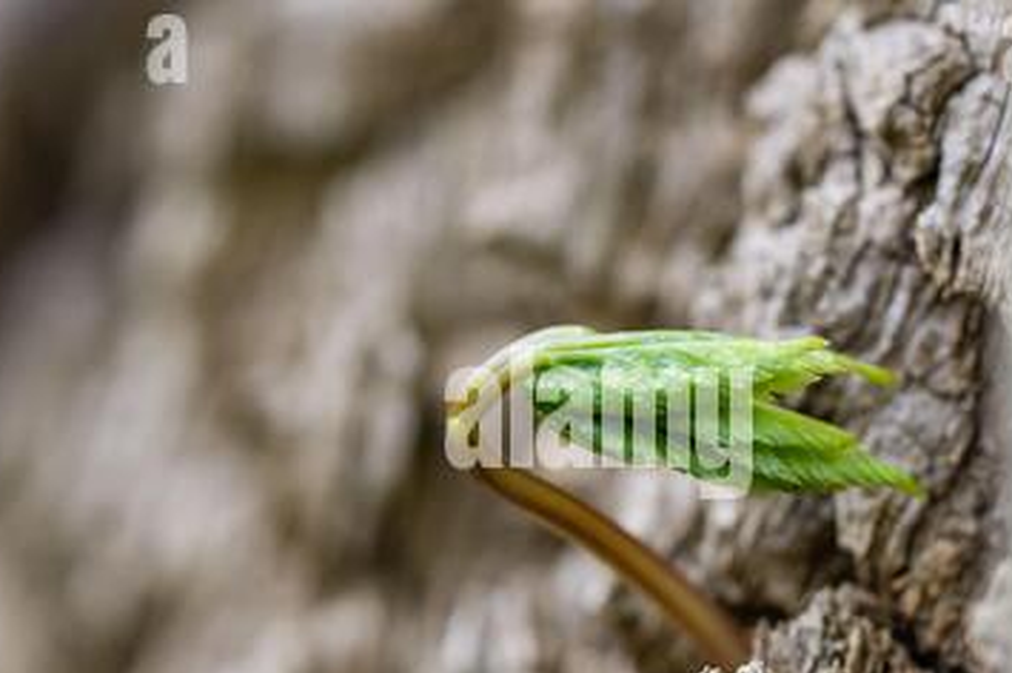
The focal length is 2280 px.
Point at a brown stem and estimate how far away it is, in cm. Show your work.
Pixel: (625, 560)
Endpoints: (480, 466), (748, 654)
Size in the image = √((748 - 480)² + (654 - 466)²) = 327 px
Physical size ≈ 2.2 cm
Depth = focal length × physical size / size in the image = 2280 × 2.2 / 327 = 15.3 cm
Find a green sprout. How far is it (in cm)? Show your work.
Pixel: (671, 429)
Endpoints: (448, 412), (922, 491)
Size in the image = √((922 - 448)² + (491 - 412)²) = 481 px
Physical size ≈ 2.9 cm
Depth = focal length × physical size / size in the image = 2280 × 2.9 / 481 = 13.7 cm
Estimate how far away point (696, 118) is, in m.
0.19
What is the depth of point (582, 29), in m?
0.20
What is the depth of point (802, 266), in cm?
16.2
